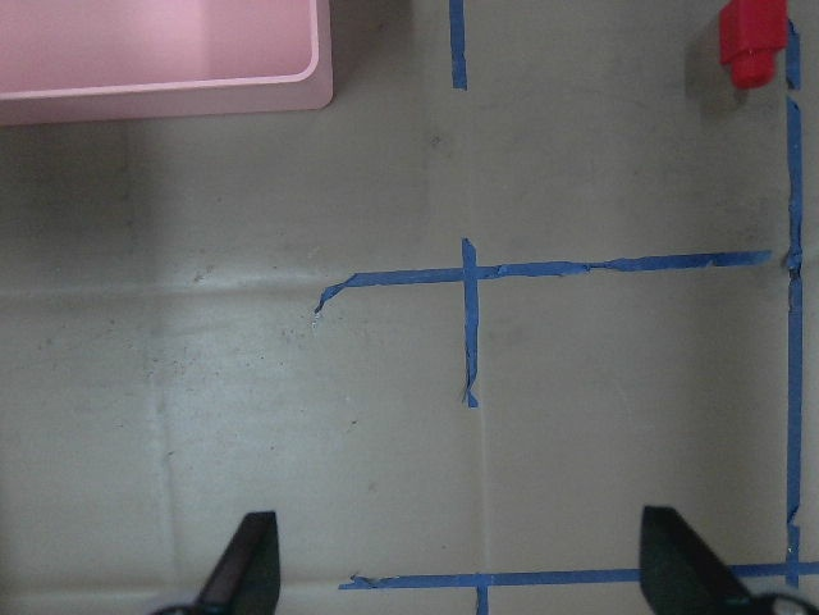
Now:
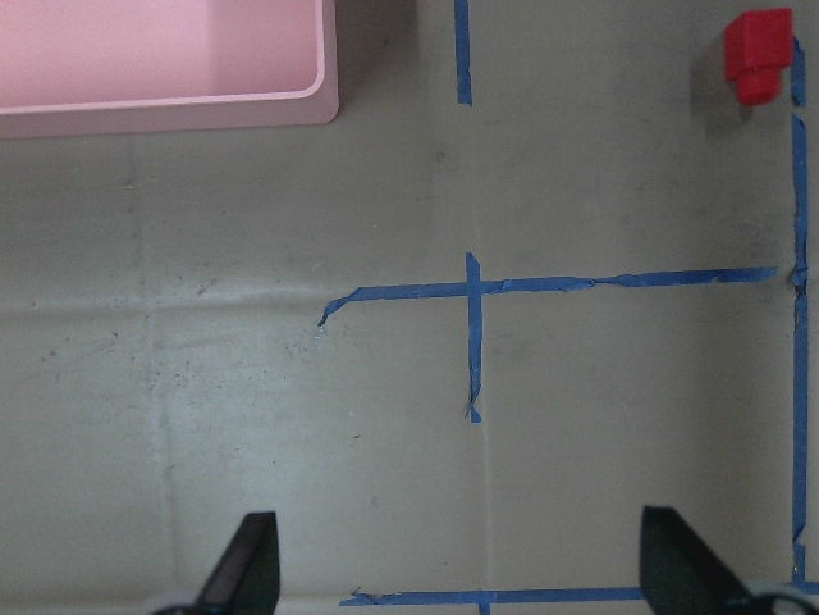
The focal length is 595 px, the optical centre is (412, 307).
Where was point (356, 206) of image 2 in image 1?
[352, 192]
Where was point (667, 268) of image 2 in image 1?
[662, 252]
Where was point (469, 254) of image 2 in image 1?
[465, 239]
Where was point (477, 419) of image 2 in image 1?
[475, 404]
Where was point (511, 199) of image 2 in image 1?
[507, 184]
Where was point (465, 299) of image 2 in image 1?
[461, 284]
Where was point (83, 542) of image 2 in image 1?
[83, 529]
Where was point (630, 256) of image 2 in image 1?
[625, 241]
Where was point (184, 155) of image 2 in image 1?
[179, 142]
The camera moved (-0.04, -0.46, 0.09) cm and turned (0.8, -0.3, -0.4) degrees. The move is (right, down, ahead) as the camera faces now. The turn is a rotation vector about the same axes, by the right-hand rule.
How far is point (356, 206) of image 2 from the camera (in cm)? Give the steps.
Match in image 1: (352, 192)
Lens distortion: small
Without the rotation = (352, 192) rotated by (-0.8, 0.3, 0.4) degrees = (356, 200)
Parallax in y = 200 - 206 = -6 px, too small to triangulate
Depth by eye ≈ 44.7 cm
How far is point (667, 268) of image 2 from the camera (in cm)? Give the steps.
Match in image 1: (662, 252)
Lens distortion: small
Without the rotation = (662, 252) rotated by (-0.8, 0.3, 0.4) degrees = (666, 262)
Parallax in y = 262 - 268 = -6 px, too small to triangulate
Depth by eye ≈ 44.0 cm
